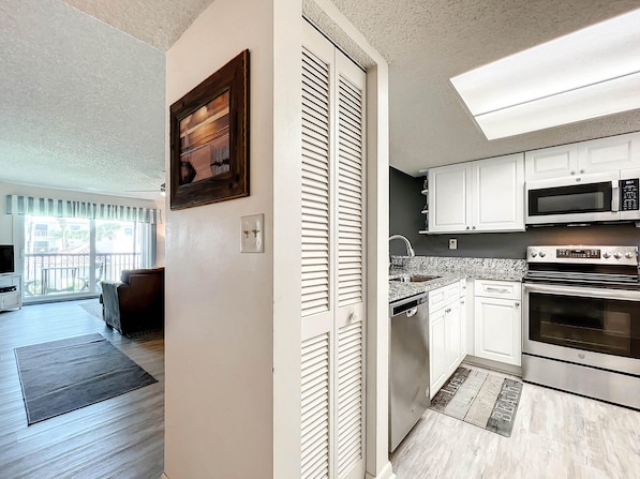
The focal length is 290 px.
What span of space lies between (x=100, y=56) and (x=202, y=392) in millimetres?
2030

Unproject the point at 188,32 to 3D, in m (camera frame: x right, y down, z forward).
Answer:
(-0.56, -0.88, 1.25)

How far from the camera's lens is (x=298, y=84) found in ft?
3.13

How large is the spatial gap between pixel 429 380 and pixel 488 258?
74.4 inches

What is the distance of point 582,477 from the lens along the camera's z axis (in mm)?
1459

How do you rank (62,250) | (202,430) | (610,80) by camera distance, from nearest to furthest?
(202,430) → (610,80) → (62,250)

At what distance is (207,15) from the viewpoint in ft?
3.72

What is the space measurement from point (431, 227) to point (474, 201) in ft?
1.74

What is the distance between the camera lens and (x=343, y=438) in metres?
1.26

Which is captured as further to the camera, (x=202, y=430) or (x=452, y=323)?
(x=452, y=323)

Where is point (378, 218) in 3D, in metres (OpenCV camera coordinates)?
(0.29, -0.10, 1.42)

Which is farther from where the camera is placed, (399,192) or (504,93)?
(399,192)

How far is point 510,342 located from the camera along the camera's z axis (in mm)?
2645

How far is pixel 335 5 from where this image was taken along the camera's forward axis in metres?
1.14

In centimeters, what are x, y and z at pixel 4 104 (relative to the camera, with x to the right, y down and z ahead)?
(-255, -109, 233)

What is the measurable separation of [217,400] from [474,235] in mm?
3265

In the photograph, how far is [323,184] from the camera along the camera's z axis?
1.19m

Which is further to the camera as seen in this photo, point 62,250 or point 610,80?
point 62,250

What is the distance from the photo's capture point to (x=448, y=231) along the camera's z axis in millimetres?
3345

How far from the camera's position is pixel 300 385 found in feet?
3.11

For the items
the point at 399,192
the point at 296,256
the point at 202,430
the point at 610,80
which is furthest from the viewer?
the point at 399,192

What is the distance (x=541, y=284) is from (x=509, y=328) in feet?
1.63

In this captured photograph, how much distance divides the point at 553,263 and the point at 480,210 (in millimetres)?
830
